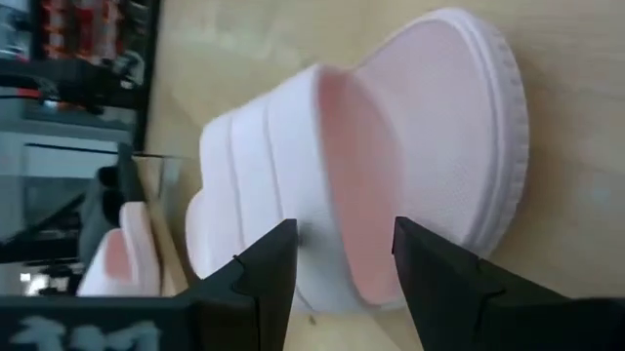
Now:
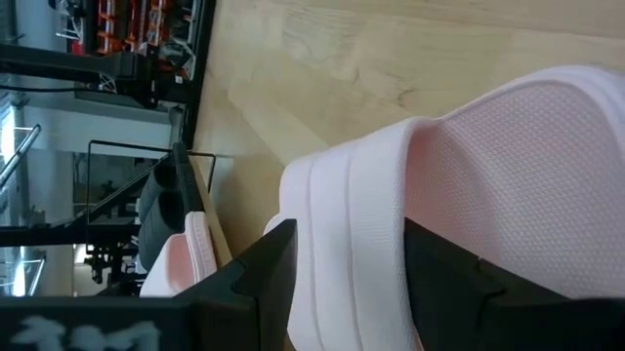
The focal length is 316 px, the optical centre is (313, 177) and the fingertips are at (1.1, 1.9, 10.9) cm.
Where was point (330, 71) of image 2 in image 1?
[253, 54]
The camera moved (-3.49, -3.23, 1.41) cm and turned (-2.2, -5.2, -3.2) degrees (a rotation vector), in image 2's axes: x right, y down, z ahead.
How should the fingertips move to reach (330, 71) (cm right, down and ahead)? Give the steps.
Match in image 1: (253, 54)
Lens distortion: small
Corrected for the turn = (253, 54) rotated by (2.2, 5.2, 3.2) degrees = (289, 39)
Shift in x = 289 − 330 = -41 px
Pixels from centre = 289 − 313 = -24 px
Depth = (focal length × move right − pixels from centre × move ahead) ÷ shift = (316 × (-3.49) − (-24) × 1.41) ÷ (-41) = (-1102.84 − (-33.84)) ÷ (-41) = -1069 ÷ (-41) = 26.1 cm
Right of the camera = (x − centre x) × depth ÷ focal length = (330 − 313) × 26.1 ÷ 316 = 1.4 cm
Down from the camera = (y − centre y) × depth ÷ focal length = (71 − 177) × 26.1 ÷ 316 = -8.8 cm
Offset = (right, down, depth) − fingertips = (1.4, -8.8, 26.1) − (1.1, 1.9, 10.9) = (0.3, -10.7, 15.2) cm
Would closing now pinch that exact spot? no
